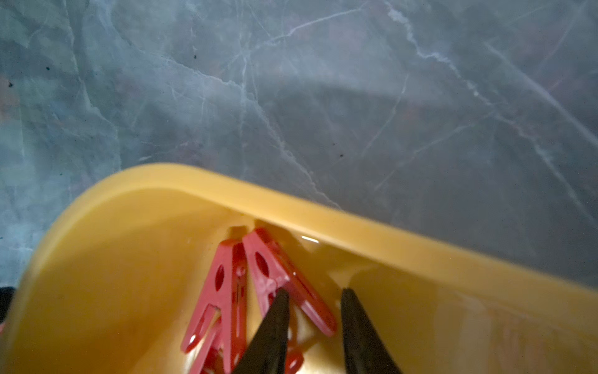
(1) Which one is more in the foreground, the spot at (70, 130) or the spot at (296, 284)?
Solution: The spot at (296, 284)
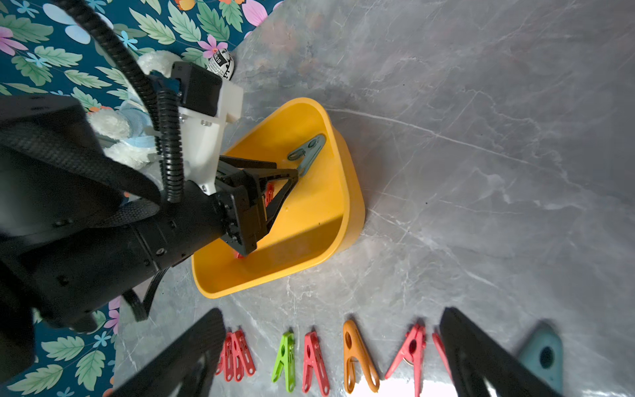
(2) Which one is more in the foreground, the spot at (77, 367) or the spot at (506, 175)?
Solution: The spot at (506, 175)
